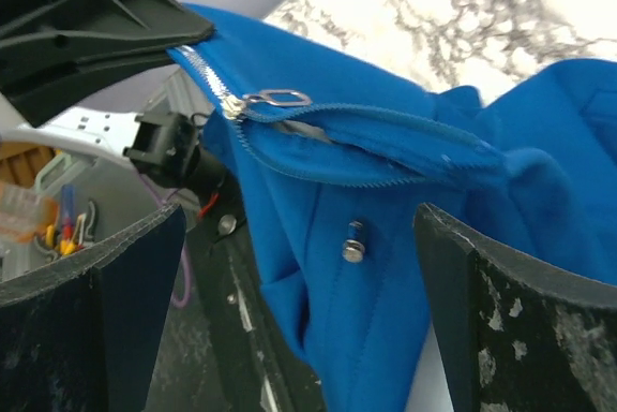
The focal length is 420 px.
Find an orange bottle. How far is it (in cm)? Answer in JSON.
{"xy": [6, 212], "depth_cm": 74.1}
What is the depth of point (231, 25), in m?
0.240
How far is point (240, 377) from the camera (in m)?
0.485
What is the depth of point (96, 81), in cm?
24.3
